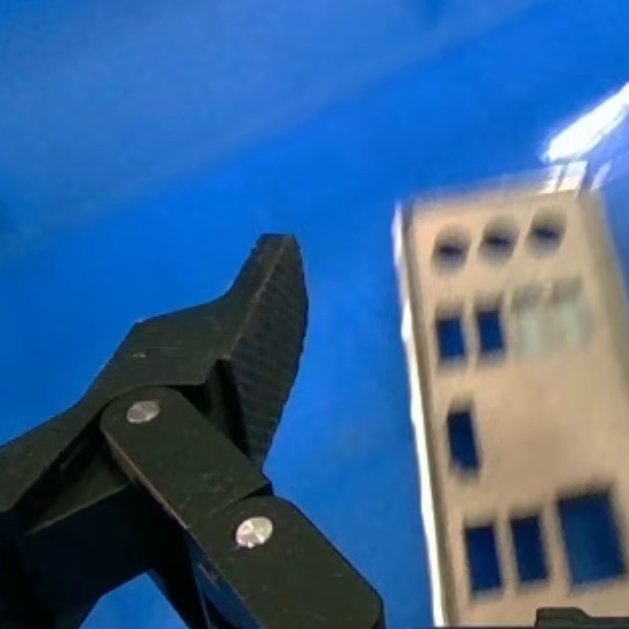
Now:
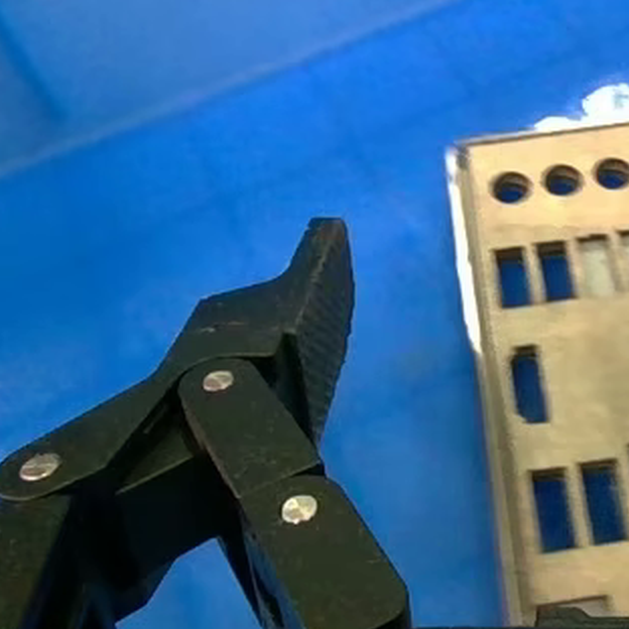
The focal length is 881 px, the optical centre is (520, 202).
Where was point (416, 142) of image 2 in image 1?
[355, 215]
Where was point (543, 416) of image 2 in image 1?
[476, 470]
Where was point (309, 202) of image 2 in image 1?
hidden
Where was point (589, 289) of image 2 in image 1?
[521, 344]
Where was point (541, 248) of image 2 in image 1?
[478, 306]
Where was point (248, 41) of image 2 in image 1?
[185, 130]
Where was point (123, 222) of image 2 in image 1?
[75, 316]
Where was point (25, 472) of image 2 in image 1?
on the gripper
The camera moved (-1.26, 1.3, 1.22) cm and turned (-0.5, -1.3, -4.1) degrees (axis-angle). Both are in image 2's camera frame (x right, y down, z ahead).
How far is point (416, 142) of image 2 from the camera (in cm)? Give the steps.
Same point in image 1: (355, 215)
Lens distortion: small
Without the rotation = (355, 215) rotated by (0.5, 1.3, 4.1) degrees = (375, 196)
Shift in y = 196 - 142 = 54 px
Pixels from centre = 196 - 202 = -6 px
Depth = (focal length × move down - pixels from centre × move ahead) / shift = (881 × 1.3 - (-6) × 1.22) / 54 = (1145.3 - (-7.32)) / 54 = 1152.62 / 54 = 21.3 cm
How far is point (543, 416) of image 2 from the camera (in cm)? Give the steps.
Same point in image 1: (476, 470)
Lens distortion: small
Without the rotation = (476, 470) rotated by (0.5, 1.3, 4.1) degrees = (477, 458)
Shift in x = 477 - 543 = -66 px
Pixels from centre = 477 - 520 = -43 px
Depth = (focal length × move right - pixels from centre × move ahead) / shift = (881 × (-1.26) - (-43) × 1.22) / (-66) = (-1110.06 - (-52.46)) / (-66) = -1057.6 / (-66) = 16.0 cm
